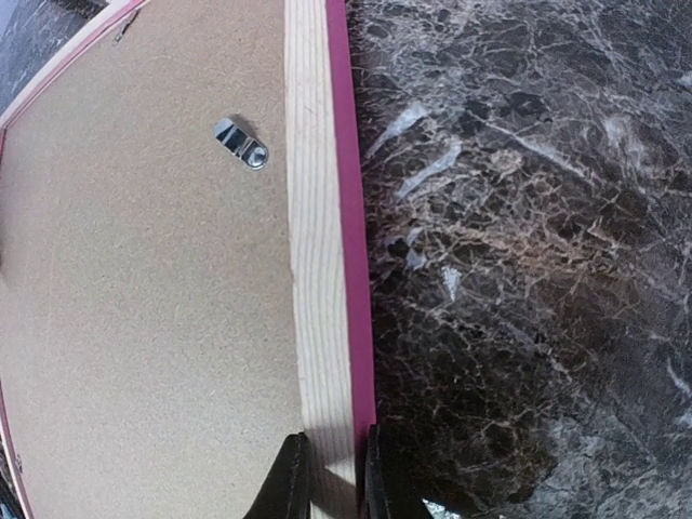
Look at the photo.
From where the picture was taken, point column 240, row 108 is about 12.0 centimetres away.
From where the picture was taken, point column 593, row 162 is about 8.2 centimetres away.
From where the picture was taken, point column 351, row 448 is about 8.2 centimetres away.
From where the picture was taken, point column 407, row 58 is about 10.4 centimetres away.
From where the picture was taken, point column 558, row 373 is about 8.4 centimetres away.
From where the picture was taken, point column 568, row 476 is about 7.9 centimetres away.
